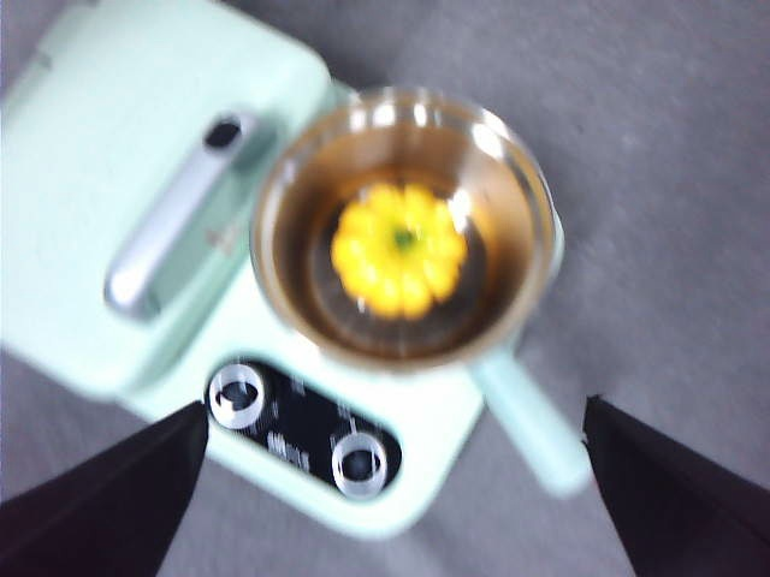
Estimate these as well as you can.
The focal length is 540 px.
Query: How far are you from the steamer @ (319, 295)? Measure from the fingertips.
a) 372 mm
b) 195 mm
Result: b)
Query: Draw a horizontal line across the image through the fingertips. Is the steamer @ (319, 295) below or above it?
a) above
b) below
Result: a)
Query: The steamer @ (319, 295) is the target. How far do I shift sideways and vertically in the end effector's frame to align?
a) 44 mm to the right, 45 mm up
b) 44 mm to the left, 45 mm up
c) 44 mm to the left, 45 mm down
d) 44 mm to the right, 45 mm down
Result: c)
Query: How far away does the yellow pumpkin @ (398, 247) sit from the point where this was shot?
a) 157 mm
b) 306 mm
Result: b)
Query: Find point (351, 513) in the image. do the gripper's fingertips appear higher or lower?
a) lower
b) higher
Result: b)
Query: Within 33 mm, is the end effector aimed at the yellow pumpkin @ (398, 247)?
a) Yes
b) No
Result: a)
